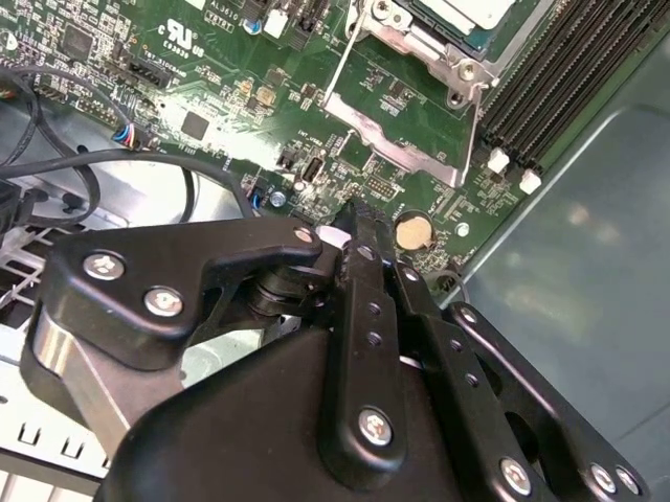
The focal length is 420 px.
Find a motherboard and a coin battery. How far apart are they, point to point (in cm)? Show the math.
Motherboard: at (209, 63), depth ≈ 18.5 cm
Coin battery: at (412, 232), depth ≈ 22.1 cm
Gap in the image plane ≈ 12.3 cm
Depth gap = 22.1 − 18.5 = 3.6 cm
Total distance = √(gap in the image plane² + depth gap²) = √(12.3² + 3.6²) = 12.8 cm
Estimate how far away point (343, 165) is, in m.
0.209
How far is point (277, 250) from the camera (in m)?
0.103
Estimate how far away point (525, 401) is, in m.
0.099
